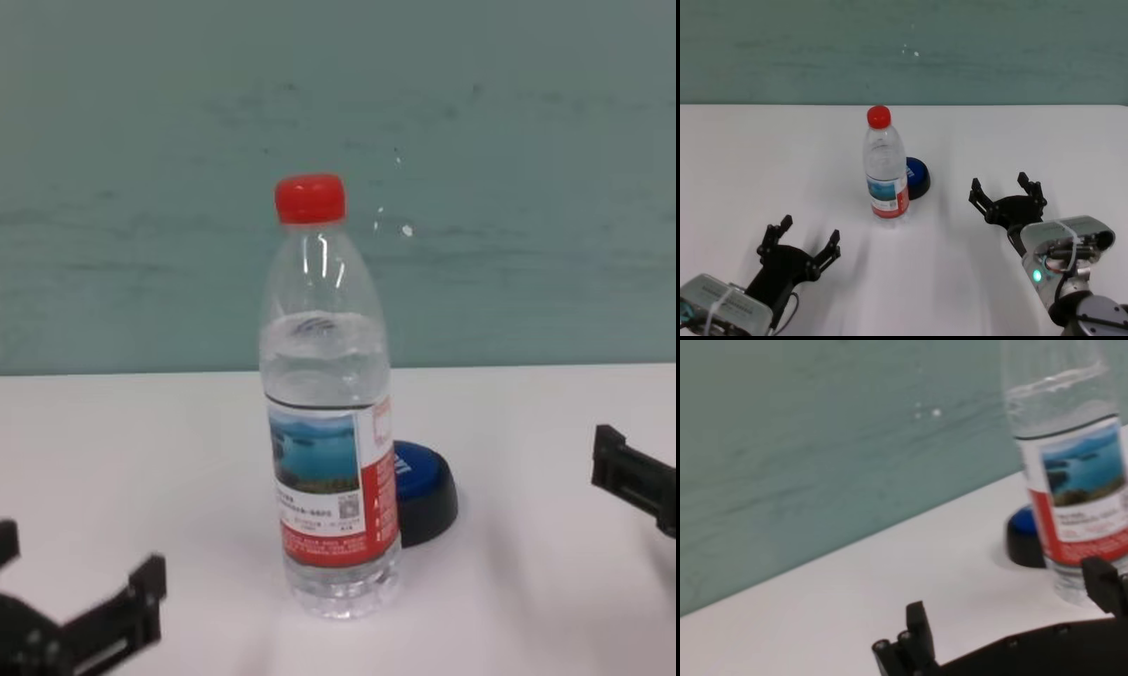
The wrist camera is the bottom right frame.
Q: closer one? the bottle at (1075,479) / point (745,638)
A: bottle at (1075,479)
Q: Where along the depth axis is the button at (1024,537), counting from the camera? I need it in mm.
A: 352
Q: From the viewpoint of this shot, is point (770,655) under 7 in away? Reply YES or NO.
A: NO
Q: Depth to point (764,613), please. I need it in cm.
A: 45.7
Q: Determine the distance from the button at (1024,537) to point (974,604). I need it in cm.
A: 7.0
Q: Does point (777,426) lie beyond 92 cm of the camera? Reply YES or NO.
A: NO
